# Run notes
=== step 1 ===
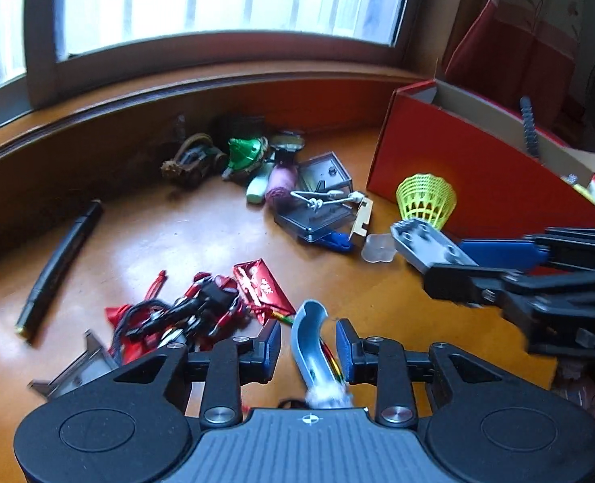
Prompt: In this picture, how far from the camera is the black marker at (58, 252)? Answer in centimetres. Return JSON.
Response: {"result_cm": 19.4}

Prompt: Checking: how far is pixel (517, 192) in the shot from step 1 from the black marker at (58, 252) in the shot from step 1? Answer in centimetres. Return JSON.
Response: {"result_cm": 42.0}

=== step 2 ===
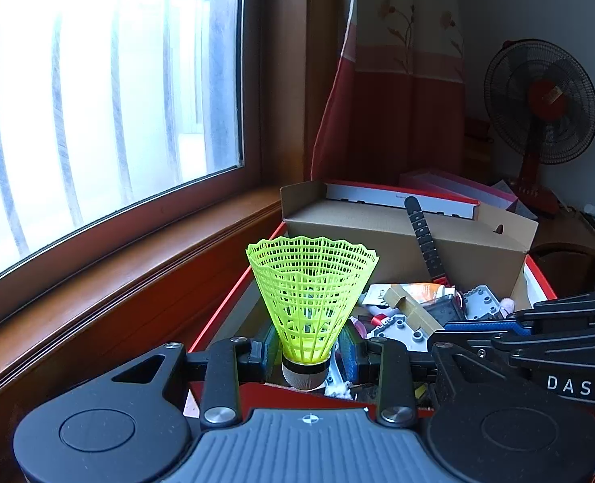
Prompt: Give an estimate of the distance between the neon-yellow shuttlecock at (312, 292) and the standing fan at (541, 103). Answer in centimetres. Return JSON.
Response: {"result_cm": 108.2}

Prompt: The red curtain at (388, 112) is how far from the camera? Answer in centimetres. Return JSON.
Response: {"result_cm": 66.3}

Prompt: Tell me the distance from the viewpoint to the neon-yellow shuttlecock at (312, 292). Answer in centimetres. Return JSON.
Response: {"result_cm": 13.9}

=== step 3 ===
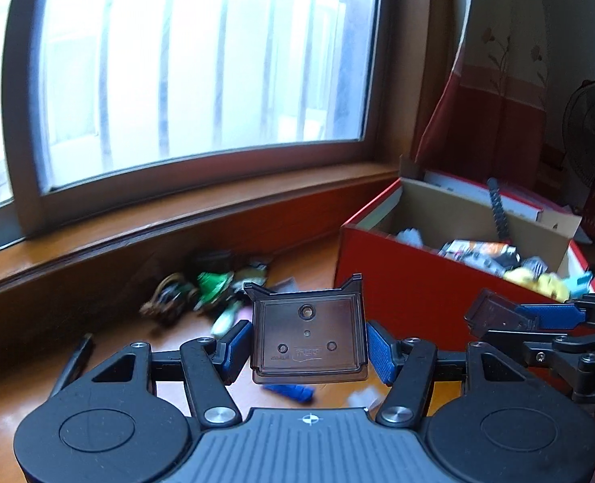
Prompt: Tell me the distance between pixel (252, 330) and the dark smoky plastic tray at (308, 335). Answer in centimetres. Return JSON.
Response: {"result_cm": 2.7}

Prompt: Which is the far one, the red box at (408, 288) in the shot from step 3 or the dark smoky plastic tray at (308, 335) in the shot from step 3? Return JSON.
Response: {"result": "red box"}

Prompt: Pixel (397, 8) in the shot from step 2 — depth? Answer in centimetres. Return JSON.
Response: {"result_cm": 52.5}

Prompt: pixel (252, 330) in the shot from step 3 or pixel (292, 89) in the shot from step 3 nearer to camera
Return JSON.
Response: {"result": "pixel (252, 330) in the shot from step 3"}

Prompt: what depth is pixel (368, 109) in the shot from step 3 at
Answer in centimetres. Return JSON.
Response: {"result_cm": 63.6}

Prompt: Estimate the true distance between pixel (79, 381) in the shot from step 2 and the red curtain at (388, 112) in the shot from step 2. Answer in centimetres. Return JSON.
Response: {"result_cm": 78.1}

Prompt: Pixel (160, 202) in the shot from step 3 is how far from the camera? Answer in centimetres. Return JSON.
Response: {"result_cm": 39.3}

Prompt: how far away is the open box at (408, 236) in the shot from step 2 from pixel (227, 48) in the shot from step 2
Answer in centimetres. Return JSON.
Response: {"result_cm": 46.2}

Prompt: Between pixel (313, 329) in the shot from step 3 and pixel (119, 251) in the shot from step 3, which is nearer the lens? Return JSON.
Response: {"result": "pixel (313, 329) in the shot from step 3"}

